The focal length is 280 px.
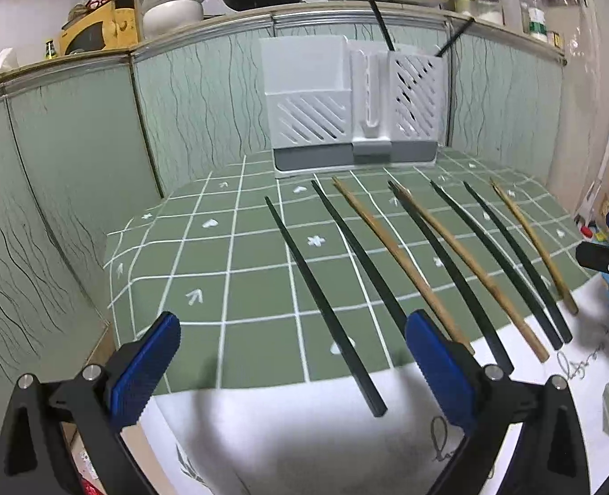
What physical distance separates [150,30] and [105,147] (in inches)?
14.85

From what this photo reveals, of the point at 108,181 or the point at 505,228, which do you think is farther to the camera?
the point at 108,181

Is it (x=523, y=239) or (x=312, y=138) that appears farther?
(x=312, y=138)

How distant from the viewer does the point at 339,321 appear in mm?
171

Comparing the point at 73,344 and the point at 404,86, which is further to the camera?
the point at 73,344

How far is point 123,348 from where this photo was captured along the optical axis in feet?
0.250

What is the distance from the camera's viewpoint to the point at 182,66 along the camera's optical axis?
0.588 meters

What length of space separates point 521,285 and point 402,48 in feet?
1.215

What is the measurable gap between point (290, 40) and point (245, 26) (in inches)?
16.58

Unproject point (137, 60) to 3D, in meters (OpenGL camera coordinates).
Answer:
(-0.493, 0.559, -0.566)

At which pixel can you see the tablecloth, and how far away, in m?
(212, 265), 0.217 m

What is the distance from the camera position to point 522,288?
6.75 inches

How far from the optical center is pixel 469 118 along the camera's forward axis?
58.8 cm

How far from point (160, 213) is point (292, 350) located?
23.9cm

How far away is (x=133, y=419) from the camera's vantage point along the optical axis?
0.061 meters

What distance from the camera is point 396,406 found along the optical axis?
12.0 centimetres

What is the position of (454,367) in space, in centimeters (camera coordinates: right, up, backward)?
(4.8, -3.8, -7.2)

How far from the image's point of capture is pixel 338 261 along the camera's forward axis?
0.214 meters
